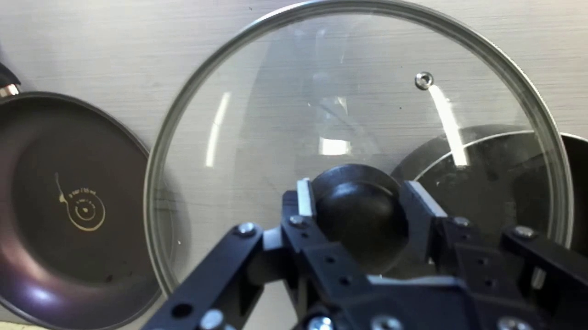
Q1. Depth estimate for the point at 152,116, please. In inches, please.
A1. Looks like 17 inches.

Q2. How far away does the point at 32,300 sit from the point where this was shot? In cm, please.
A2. Around 46 centimetres.

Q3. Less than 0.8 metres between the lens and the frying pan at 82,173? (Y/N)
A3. Y

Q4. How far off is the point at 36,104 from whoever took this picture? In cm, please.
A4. Approximately 40 centimetres.

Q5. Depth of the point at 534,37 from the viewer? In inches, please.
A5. Maybe 15 inches.

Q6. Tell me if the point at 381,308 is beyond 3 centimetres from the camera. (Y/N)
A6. Y

